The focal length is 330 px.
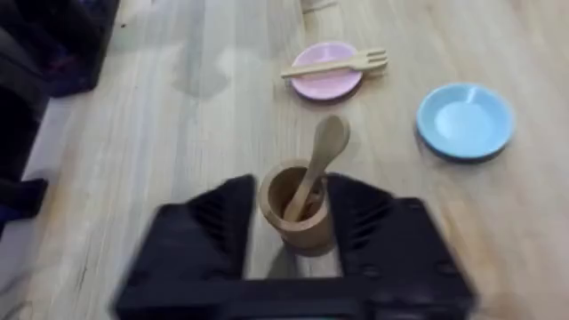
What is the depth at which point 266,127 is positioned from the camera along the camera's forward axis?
1.146 feet

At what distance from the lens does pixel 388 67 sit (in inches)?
13.80

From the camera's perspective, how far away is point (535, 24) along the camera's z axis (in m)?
0.334

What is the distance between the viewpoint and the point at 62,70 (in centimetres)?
45.1

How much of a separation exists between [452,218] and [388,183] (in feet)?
0.193

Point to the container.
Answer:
[307,233]

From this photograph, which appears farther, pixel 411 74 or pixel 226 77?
pixel 226 77

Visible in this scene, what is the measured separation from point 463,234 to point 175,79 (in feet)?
1.179

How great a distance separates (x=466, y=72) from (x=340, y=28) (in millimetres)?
150

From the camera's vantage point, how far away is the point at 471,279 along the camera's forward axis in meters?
0.247

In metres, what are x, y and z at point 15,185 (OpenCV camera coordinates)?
(-0.300, 0.033, 0.357)

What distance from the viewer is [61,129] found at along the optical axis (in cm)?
41.5

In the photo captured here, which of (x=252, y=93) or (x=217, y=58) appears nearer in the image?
(x=252, y=93)

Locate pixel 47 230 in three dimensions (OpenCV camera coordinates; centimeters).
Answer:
(-25.8, 8.1, 34.7)

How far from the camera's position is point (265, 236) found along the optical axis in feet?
0.969

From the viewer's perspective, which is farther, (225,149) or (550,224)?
(225,149)

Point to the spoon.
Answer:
(317, 162)

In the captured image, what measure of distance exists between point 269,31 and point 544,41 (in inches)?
11.70

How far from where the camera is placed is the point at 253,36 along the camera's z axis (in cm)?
41.9
